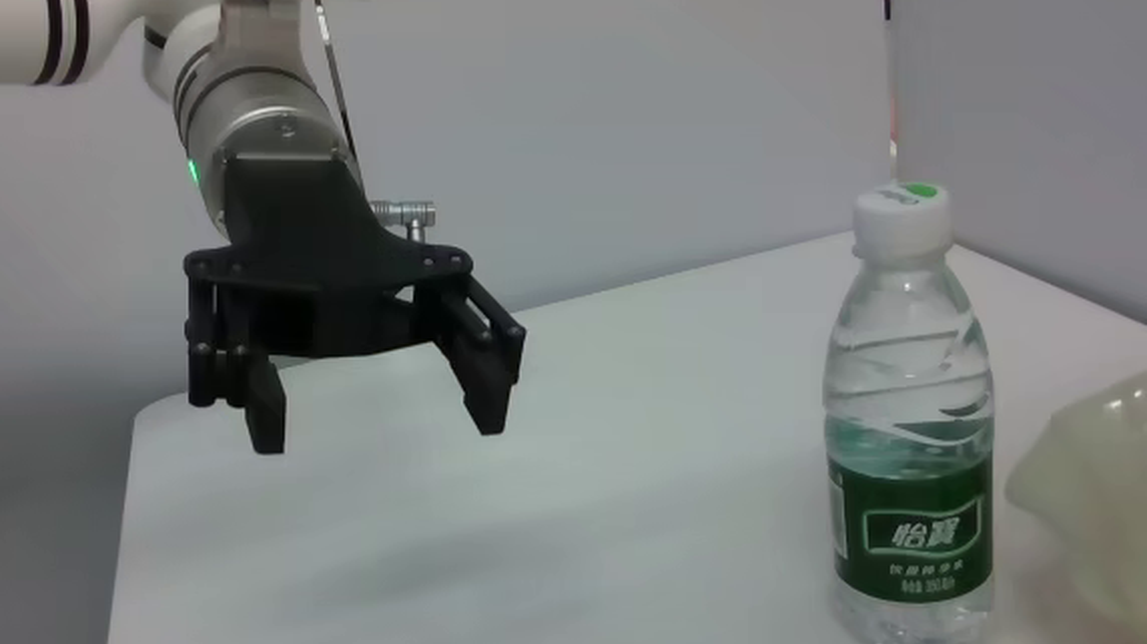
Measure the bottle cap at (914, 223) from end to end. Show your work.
Physical size ≈ 3.0 cm
Edge pixels: (855, 223), (949, 223)
Size in pixels = 949 − 855 = 94 px
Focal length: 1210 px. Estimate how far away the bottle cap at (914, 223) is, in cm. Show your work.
Depth = focal length × physical size / size in pixels = 1210 × 3.0 / 94 = 38.6 cm
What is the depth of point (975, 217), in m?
0.864
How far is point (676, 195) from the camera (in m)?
0.915
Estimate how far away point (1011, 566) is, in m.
0.518
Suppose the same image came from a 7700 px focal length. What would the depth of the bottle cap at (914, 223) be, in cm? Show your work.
Depth = focal length × physical size / size in pixels = 7700 × 3.0 / 94 = 245.7 cm
